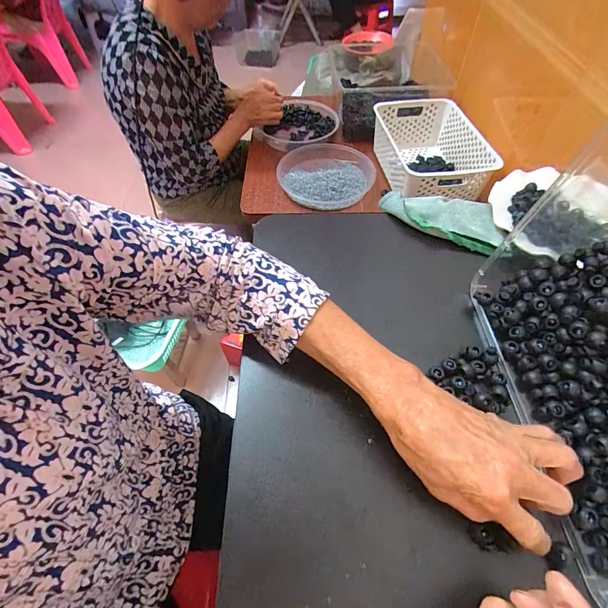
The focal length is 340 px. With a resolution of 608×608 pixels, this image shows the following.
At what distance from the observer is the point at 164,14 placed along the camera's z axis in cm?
79.9

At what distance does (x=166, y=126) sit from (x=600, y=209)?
870 millimetres

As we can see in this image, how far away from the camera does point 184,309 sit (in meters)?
0.327

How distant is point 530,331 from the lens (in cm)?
33.5

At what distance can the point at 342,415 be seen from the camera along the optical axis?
316mm

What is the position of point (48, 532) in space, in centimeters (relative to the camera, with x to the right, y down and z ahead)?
(-15.8, 14.1, 21.1)

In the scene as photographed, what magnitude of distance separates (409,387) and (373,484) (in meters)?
0.092

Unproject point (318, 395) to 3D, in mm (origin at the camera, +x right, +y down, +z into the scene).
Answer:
(14, 87, 327)

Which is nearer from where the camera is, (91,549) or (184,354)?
(91,549)

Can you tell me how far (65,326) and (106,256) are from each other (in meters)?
0.058

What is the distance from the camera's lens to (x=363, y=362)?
27.3cm

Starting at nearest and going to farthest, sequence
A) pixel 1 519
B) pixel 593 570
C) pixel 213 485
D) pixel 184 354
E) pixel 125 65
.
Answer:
pixel 1 519
pixel 593 570
pixel 213 485
pixel 125 65
pixel 184 354

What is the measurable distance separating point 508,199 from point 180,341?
3.619ft

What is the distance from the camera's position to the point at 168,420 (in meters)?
0.409

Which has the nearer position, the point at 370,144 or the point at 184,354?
the point at 370,144

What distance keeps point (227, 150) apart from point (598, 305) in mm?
1065

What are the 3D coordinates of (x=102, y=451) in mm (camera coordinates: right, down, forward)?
(-154, 113, 261)

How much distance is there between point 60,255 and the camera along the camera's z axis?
21.3 centimetres

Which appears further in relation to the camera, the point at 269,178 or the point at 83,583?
the point at 269,178

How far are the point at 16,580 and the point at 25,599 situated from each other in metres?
0.030

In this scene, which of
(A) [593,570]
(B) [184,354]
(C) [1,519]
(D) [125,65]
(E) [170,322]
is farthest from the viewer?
(B) [184,354]

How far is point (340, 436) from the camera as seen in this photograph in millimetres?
308

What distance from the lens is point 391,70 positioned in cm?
137.9
